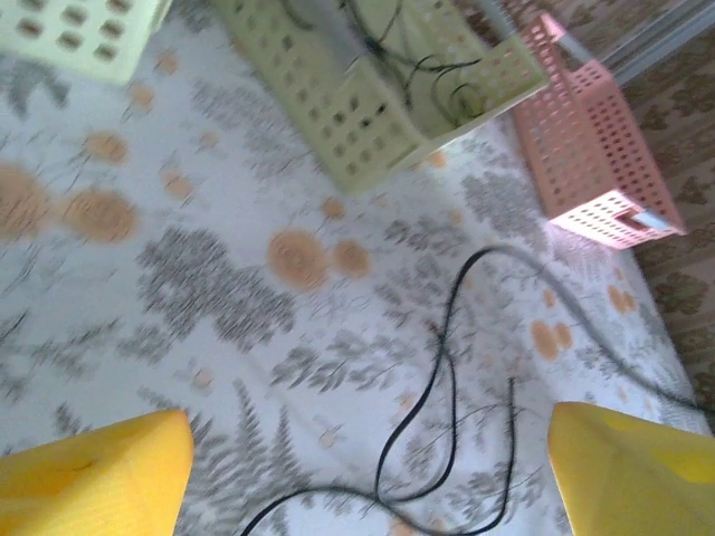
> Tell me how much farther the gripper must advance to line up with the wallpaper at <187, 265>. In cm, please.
12.9 cm more.
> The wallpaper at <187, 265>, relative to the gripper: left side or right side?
The answer is left.
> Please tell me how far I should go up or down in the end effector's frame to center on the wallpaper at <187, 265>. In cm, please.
It's 2.3 cm down in the gripper's frame.
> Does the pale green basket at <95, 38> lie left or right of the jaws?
Left!
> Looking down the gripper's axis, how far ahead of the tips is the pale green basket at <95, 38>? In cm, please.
16.1 cm along the approach axis.
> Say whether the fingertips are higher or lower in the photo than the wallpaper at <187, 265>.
The fingertips are lower in the photo.
